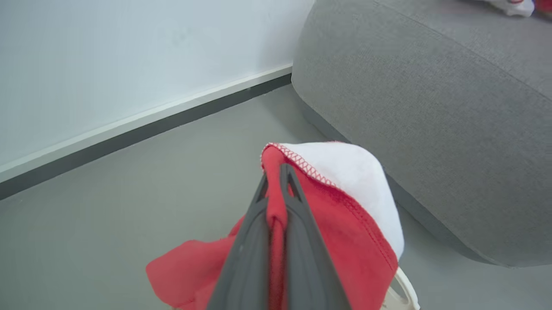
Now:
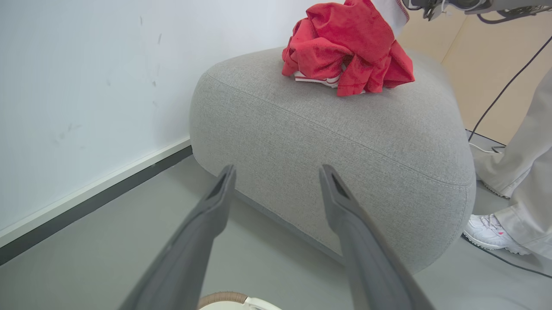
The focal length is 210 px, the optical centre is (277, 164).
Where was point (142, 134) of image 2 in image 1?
[245, 54]
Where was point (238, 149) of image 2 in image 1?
[354, 79]
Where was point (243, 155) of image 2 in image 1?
[358, 86]
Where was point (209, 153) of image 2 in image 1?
[315, 81]
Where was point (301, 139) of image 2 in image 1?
[451, 73]
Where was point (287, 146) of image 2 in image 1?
[427, 80]
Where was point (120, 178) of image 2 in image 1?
[219, 96]
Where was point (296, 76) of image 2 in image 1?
out of view
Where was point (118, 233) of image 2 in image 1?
[213, 146]
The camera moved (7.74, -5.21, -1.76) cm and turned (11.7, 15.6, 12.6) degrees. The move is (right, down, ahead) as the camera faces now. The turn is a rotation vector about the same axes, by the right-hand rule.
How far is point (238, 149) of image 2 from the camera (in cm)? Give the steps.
In image 1: (354, 79)
Lens distortion: small
Without the rotation = (354, 79) rotated by (-11.7, -15.6, -12.6) degrees = (278, 121)
Disparity in x = 278 - 238 = 40 px
Pixels from centre = 278 - 277 = 1 px
Depth = (focal length * move right - pixels from centre * move ahead) / disparity = (210 * 7.74 - 1 * (-1.76)) / 40 = (1625.4 - (-1.76)) / 40 = 1627.16 / 40 = 40.7 cm
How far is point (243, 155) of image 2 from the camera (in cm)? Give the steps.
In image 1: (358, 86)
Lens distortion: small
Without the rotation = (358, 86) rotated by (-11.7, -15.6, -12.6) degrees = (283, 127)
Disparity in x = 283 - 243 = 40 px
Pixels from centre = 283 - 277 = 6 px
Depth = (focal length * move right - pixels from centre * move ahead) / disparity = (210 * 7.74 - 6 * (-1.76)) / 40 = (1625.4 - (-10.56)) / 40 = 1635.96 / 40 = 40.9 cm
